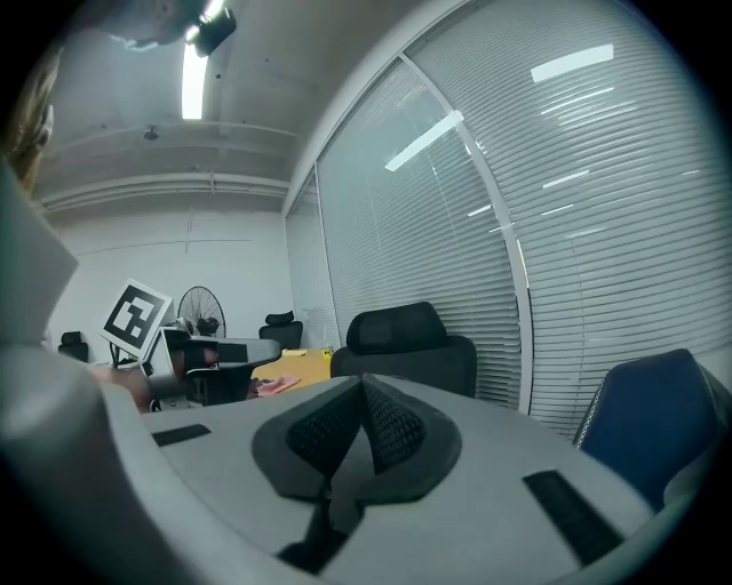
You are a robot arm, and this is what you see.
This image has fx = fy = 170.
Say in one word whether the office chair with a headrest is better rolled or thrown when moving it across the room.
Rolled
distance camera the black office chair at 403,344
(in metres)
Approximately 0.59 m
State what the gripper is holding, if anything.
The gripper doesn't appear to be holding anything.
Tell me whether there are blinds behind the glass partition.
Yes, there are blinds.
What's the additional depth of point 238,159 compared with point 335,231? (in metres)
Approximately 0.61 m
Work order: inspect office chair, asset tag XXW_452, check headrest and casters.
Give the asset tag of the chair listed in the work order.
The chair's asset tag is XXW_452.
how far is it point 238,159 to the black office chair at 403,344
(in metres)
Approximately 3.06 m
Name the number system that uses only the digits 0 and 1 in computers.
The binary system
